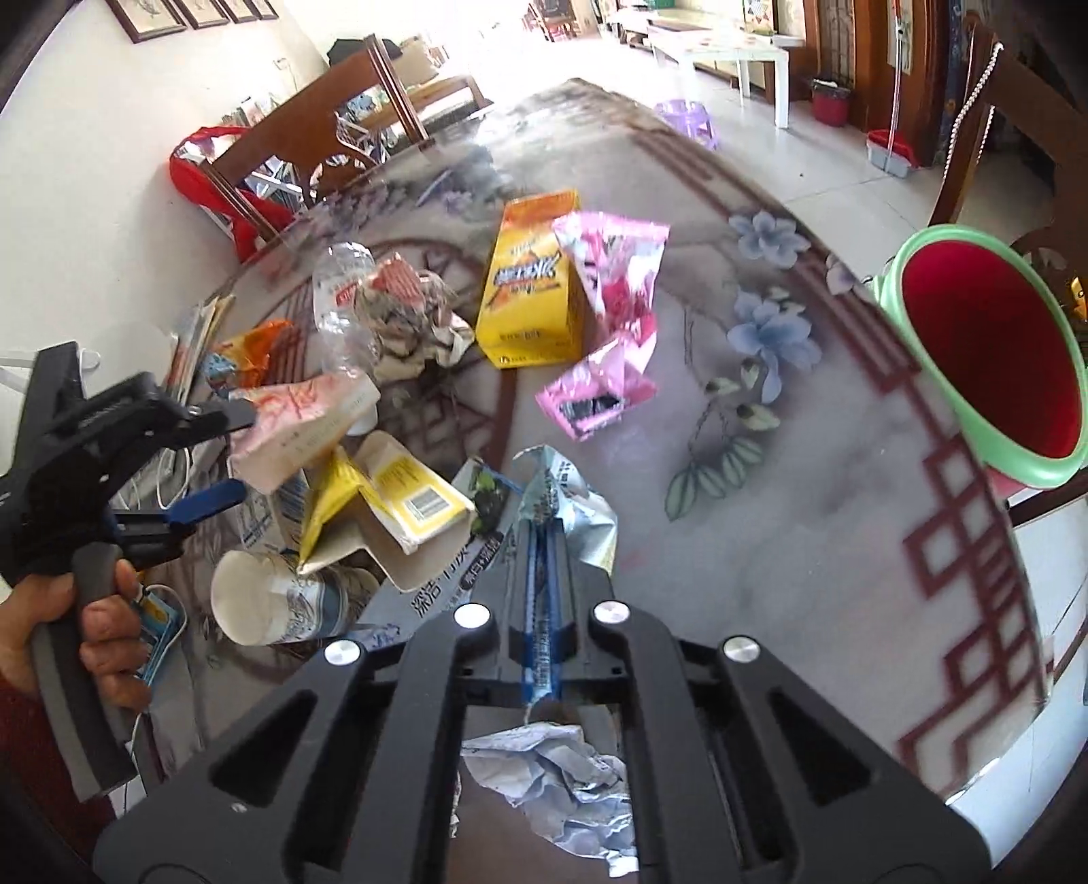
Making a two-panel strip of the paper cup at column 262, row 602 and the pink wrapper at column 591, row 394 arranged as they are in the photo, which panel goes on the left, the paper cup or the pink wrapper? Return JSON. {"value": "the paper cup"}
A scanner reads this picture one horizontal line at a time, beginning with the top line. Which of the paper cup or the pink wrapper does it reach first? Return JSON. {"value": "the pink wrapper"}
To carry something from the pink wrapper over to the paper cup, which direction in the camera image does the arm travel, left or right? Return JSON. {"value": "left"}
